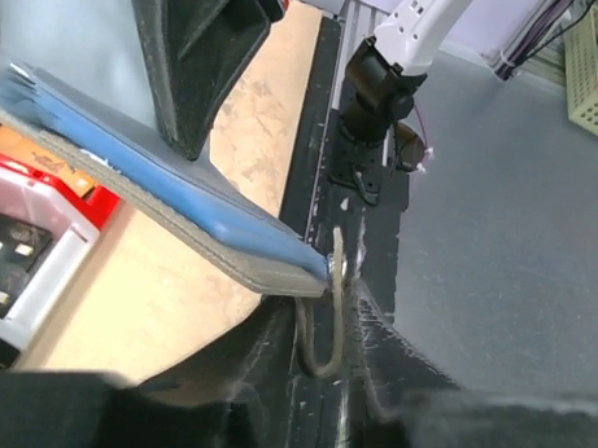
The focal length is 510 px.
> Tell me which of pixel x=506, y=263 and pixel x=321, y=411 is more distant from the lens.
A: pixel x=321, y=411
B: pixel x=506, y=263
B: pixel x=506, y=263
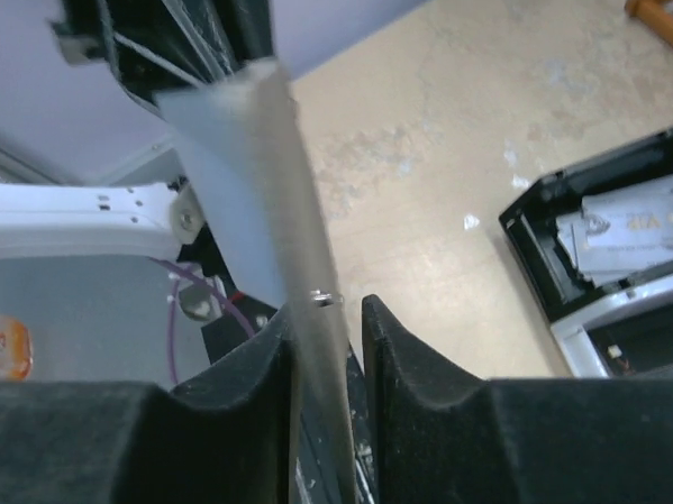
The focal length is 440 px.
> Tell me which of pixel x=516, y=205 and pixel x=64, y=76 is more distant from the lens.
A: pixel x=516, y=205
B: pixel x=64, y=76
B: pixel x=64, y=76
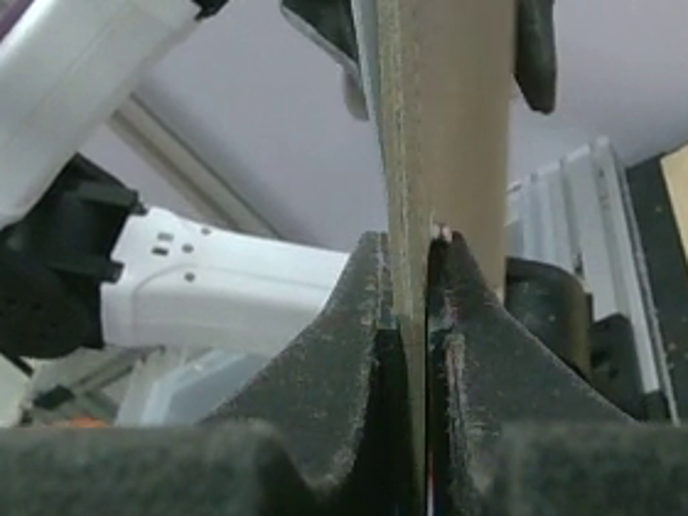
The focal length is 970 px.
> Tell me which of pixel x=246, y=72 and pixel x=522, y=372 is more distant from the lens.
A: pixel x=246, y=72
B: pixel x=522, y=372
A: pixel x=246, y=72
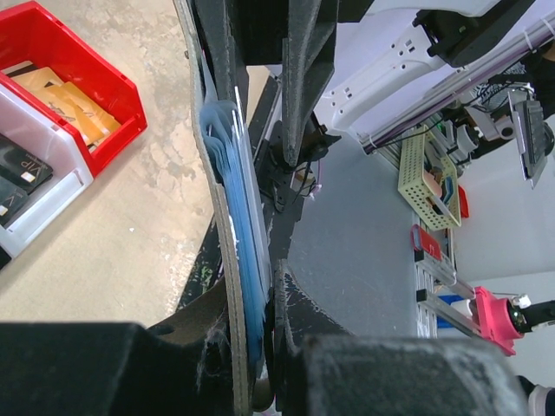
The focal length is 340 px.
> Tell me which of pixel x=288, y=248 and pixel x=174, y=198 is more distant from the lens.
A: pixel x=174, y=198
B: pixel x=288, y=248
B: pixel x=288, y=248
